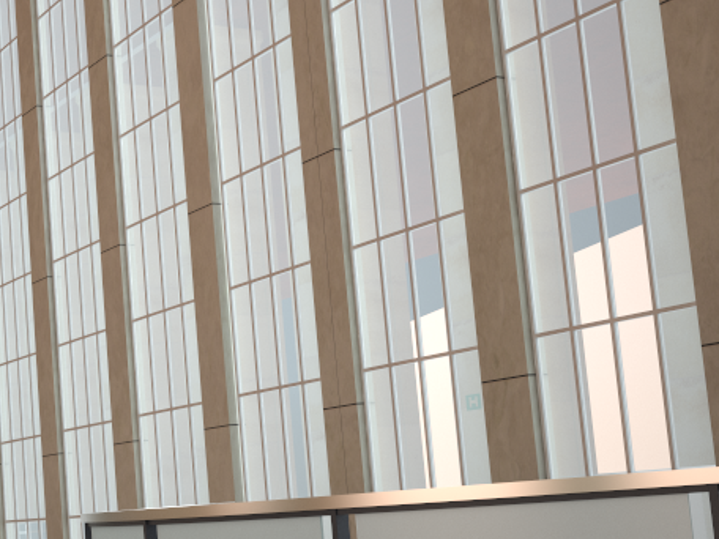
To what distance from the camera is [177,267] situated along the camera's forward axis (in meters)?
23.1

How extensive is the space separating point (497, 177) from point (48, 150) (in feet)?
44.4

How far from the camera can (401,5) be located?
18.4m

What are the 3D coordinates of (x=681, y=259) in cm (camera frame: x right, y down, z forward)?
(323, -9, 1454)

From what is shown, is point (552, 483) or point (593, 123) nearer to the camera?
point (552, 483)

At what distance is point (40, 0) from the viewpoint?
27982 mm

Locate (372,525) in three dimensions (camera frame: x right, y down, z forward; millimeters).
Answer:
(77, 1545, 8414)

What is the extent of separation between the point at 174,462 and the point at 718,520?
16692 mm

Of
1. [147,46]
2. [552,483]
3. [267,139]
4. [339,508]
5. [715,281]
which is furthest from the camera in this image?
[147,46]

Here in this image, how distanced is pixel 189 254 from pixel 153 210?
151 centimetres

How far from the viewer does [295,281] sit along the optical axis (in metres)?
20.2

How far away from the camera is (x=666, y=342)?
48.2ft

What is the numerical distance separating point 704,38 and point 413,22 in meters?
4.83

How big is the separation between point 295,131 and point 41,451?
1042 centimetres

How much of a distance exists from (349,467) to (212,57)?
23.9ft

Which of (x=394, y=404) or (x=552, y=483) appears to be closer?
(x=552, y=483)

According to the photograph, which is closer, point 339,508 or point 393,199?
point 339,508

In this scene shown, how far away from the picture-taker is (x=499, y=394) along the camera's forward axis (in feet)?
54.0

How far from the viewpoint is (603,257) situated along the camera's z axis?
15369mm

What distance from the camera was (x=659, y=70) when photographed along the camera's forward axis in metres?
14.8

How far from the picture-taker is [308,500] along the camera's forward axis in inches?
344

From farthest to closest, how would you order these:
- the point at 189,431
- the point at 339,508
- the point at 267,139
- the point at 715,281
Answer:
the point at 189,431
the point at 267,139
the point at 715,281
the point at 339,508

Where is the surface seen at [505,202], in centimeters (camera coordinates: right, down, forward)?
(167, -77, 1646)
